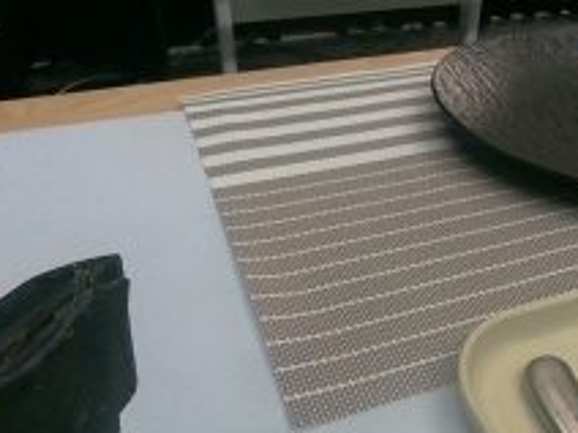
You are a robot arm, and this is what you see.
Query: Tell me the distance from the viewpoint to the spot at 549,4. [millimetres]
Result: approximately 2380 mm
Query: What's the depth to the spot at 25,121 in millimetres?
Result: approximately 420 mm
Query: Give me the range from the camera to the spot at 353,224. [millimetres]
Result: approximately 276 mm
